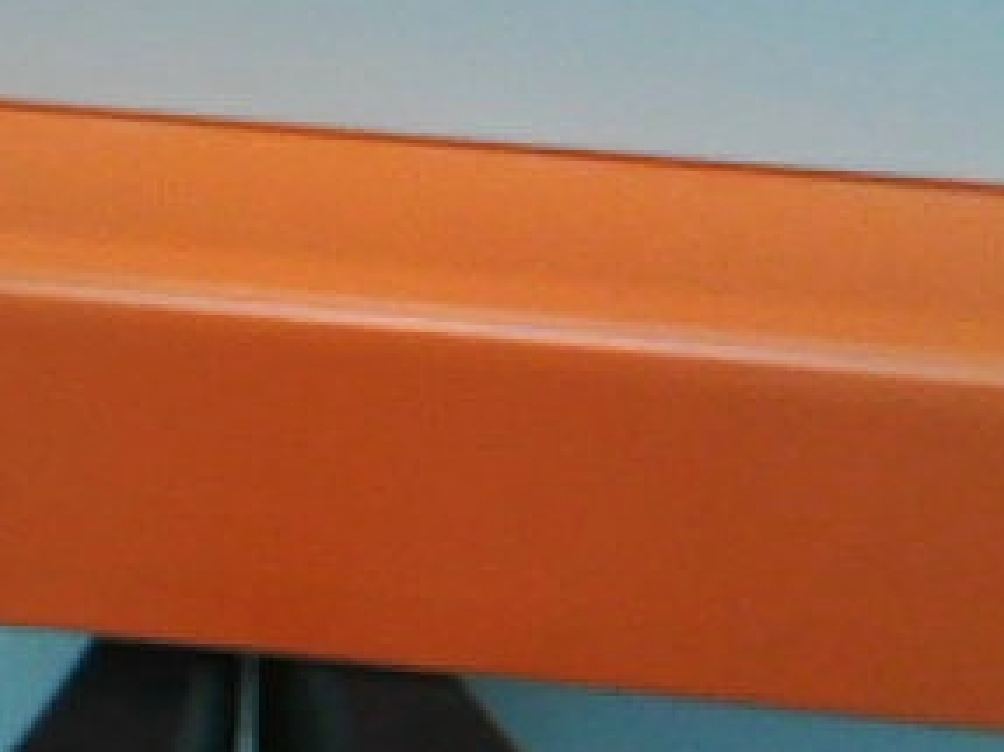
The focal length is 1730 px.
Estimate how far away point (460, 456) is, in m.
0.090
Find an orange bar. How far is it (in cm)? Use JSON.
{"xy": [736, 435], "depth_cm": 8.8}
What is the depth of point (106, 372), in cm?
9.0
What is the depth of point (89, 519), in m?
0.093
